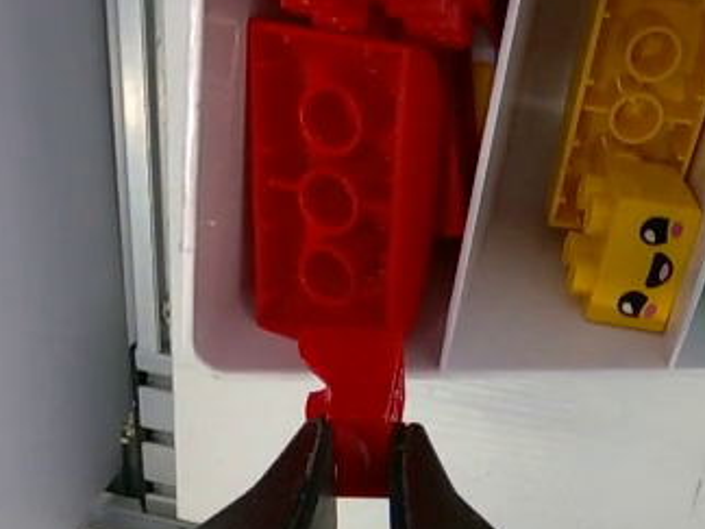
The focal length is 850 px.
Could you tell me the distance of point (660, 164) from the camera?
0.708 feet

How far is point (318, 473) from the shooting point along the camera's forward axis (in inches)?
4.51

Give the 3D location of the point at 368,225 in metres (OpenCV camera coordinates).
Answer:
(0.003, -0.007, 0.164)

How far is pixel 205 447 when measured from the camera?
35.0 cm

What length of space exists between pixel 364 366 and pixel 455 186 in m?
0.043

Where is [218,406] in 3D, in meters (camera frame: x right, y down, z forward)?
(-0.053, 0.057, 0.341)

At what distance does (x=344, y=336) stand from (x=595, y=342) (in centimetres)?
6.6

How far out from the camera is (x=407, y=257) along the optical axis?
0.168m

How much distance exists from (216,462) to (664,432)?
0.179m

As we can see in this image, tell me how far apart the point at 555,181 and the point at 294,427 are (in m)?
0.161

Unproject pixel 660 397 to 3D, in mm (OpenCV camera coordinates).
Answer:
(109, 47, 292)

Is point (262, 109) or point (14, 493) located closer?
point (262, 109)

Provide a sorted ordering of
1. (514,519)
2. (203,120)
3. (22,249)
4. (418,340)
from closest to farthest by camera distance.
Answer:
1. (203,120)
2. (418,340)
3. (22,249)
4. (514,519)

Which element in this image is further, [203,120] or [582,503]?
[582,503]

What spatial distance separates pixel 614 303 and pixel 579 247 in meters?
0.019

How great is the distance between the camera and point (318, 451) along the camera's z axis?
12.4 cm

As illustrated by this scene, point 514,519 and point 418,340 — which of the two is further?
point 514,519

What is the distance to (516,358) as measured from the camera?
0.610 ft

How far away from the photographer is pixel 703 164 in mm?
201

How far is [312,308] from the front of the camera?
0.577 ft

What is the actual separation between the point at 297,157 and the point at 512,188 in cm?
11.1

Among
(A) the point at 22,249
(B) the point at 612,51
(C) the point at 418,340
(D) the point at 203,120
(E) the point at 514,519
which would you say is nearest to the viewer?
(D) the point at 203,120

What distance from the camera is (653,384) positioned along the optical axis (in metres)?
0.291
